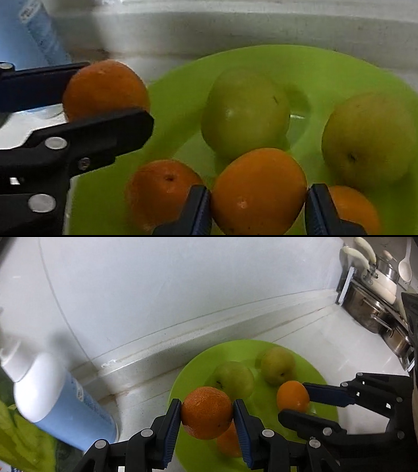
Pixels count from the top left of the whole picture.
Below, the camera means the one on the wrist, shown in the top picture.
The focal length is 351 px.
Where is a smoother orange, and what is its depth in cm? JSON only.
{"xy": [257, 209], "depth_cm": 10.9}
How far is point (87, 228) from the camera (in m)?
0.166
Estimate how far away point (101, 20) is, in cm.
26.2
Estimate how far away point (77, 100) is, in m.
0.137
